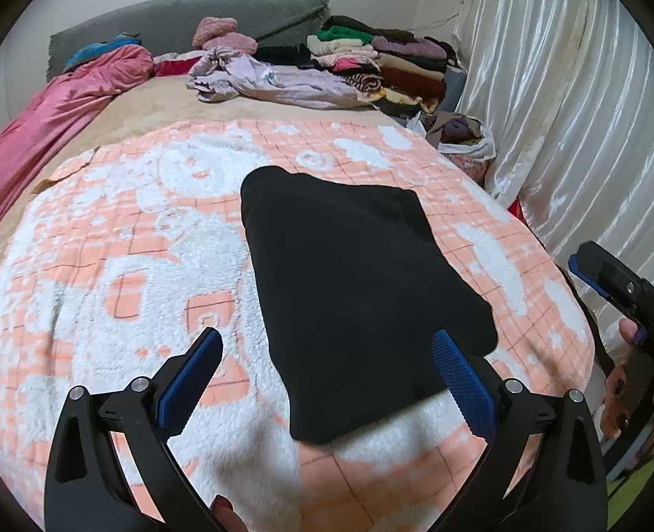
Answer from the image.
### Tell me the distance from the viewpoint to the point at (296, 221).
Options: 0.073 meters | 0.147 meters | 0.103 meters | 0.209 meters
0.209 meters

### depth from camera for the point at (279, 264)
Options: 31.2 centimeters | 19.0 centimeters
19.0 centimeters

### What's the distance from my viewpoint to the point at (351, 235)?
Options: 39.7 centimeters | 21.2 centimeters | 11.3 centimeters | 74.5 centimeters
21.2 centimeters

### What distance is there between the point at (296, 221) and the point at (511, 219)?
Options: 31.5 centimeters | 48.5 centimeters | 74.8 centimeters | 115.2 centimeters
48.5 centimeters

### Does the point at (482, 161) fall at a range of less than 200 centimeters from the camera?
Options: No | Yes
Yes

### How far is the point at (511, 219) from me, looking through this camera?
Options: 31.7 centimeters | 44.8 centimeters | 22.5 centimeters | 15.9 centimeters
44.8 centimeters

